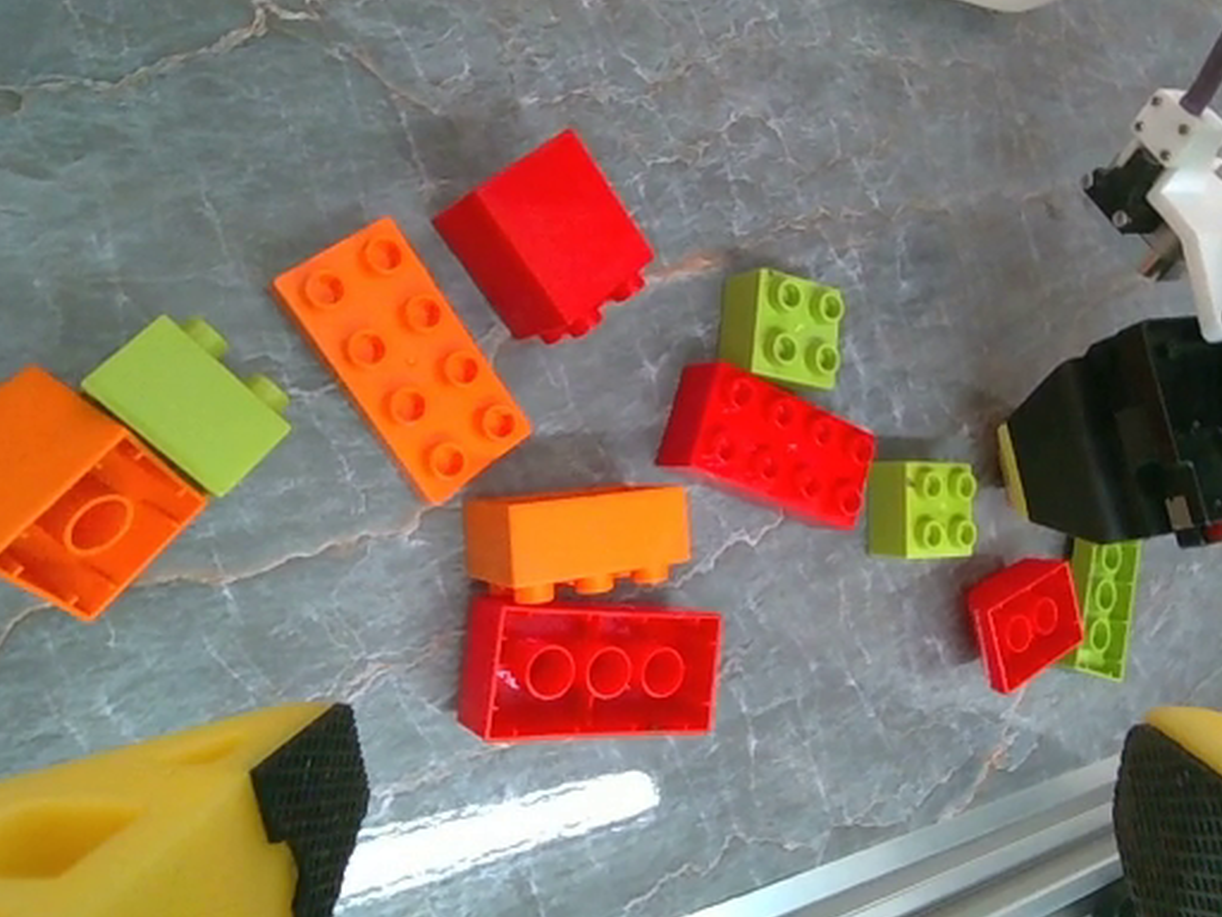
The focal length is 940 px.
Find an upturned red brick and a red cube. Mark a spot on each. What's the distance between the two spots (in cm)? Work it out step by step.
Upturned red brick: at (590, 667), depth ~ 23.6 cm
Red cube: at (545, 235), depth ~ 22.2 cm
Gap in the image plane ~ 10.7 cm
Depth gap = 23.6 - 22.2 = 1.4 cm
Straight-line distance = sqrt(gap in the image plane**2 + depth gap**2) = sqrt(10.7**2 + 1.4**2) = 10.8 cm
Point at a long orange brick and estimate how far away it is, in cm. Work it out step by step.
Location: (402, 357)
Edges: (328, 249), (484, 470)
Size in the image = sqrt((484 - 328)**2 + (470 - 249)**2) = 271 px
Physical size ~ 6.3 cm
Distance from the camera = focal length * physical size / size in the image = 940 * 6.3 / 271 = 21.9 cm
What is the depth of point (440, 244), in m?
0.239
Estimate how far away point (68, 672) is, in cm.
18.9
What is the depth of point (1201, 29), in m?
0.474
